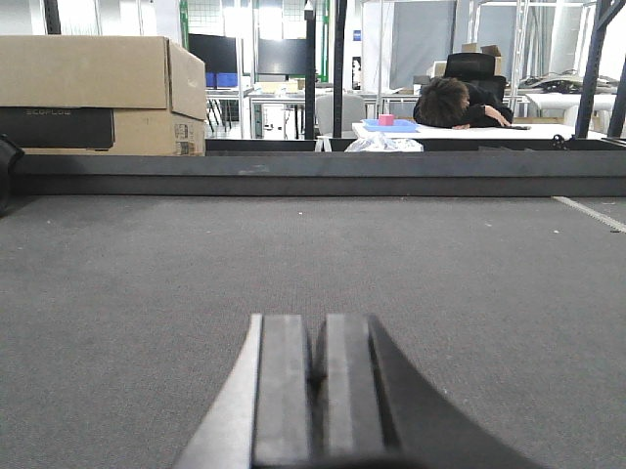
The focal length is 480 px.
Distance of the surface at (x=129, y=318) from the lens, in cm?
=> 47.2 cm
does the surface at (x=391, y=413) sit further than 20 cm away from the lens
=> Nope
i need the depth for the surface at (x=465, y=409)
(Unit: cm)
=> 35.0 cm
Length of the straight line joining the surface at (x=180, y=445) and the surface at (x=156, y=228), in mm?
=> 465 mm
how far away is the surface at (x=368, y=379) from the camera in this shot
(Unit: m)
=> 0.087 m
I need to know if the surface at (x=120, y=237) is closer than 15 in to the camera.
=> Nope
